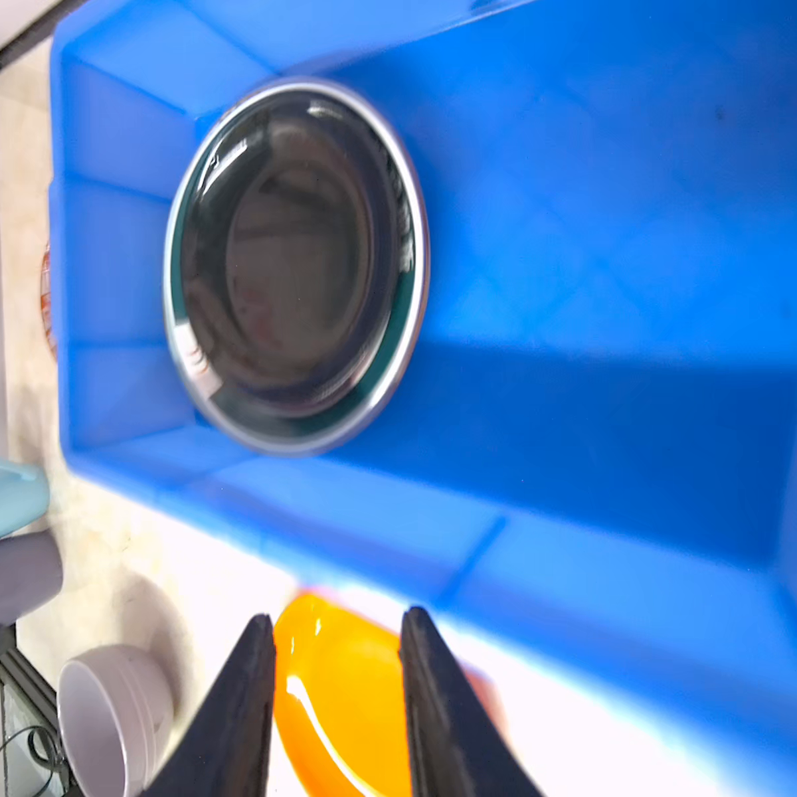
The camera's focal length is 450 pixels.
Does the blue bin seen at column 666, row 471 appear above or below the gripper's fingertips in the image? above
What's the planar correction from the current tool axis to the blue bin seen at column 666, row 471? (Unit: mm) right by 135mm; down by 25mm
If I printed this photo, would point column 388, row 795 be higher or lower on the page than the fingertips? lower
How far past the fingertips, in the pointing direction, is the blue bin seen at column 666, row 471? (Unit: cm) approximately 8.2cm
